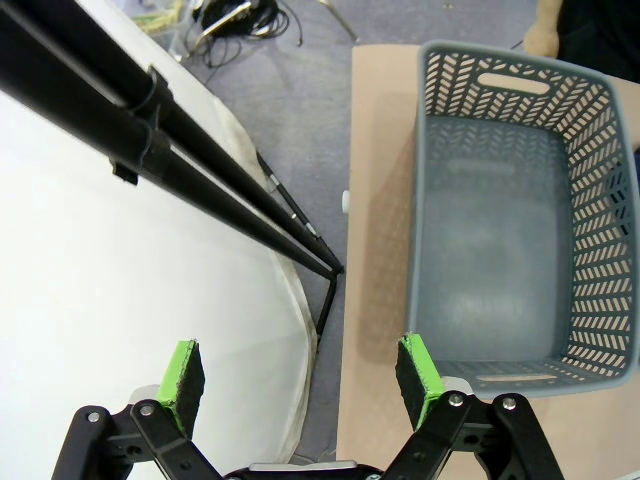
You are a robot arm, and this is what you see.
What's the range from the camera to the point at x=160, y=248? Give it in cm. 55.2
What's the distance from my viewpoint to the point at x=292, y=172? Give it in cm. 136.1
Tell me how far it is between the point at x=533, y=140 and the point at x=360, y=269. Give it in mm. 271
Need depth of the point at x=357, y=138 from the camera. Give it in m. 0.416
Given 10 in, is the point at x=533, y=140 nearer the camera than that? no
